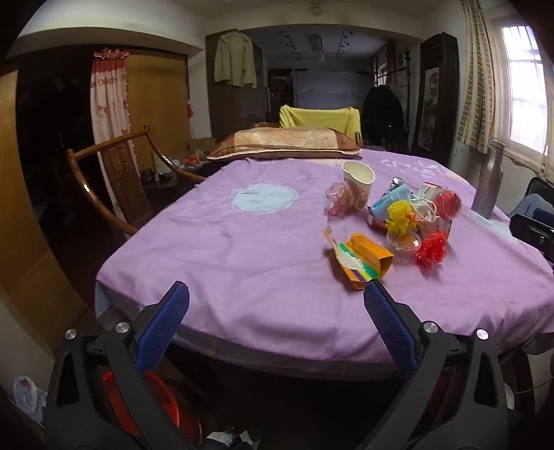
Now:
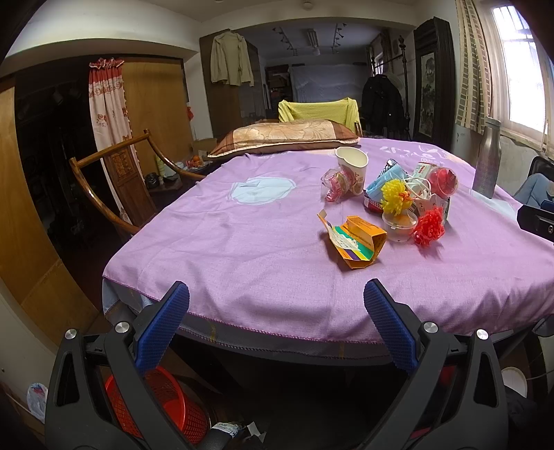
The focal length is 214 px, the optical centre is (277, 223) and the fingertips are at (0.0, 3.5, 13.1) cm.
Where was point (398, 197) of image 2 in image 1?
[404, 219]
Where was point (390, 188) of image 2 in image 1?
[397, 209]
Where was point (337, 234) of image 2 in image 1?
[342, 252]
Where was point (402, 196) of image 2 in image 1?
[408, 217]
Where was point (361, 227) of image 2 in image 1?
[366, 246]
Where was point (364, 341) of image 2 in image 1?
[367, 361]
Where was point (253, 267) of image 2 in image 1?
[257, 283]
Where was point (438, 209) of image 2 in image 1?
[443, 233]
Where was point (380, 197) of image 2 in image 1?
[386, 217]
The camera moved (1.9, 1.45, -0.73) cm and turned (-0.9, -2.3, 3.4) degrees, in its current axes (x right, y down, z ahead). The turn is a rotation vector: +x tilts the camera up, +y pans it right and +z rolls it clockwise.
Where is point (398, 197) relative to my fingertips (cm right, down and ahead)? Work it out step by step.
Match in image 1: (404, 219)
Lens distortion: too large to triangulate
Estimated depth ~ 25.6 cm
Right of the camera ~ 16.5 cm
Down from the camera ~ -3.4 cm
Offset = (right, down, depth) - fingertips = (16.5, -3.4, 25.6) - (0.0, 3.5, 13.1) = (16.5, -6.9, 12.5) cm
Would the fingertips close on that exact spot? no
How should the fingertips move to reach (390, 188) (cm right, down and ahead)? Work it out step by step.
Match in image 1: (397, 209)
Lens distortion: too large to triangulate
Estimated depth ~ 26.4 cm
Right of the camera ~ 15.6 cm
Down from the camera ~ -4.8 cm
Offset = (right, down, depth) - fingertips = (15.6, -4.8, 26.4) - (0.0, 3.5, 13.1) = (15.6, -8.3, 13.3) cm
Would the fingertips close on that exact spot? no
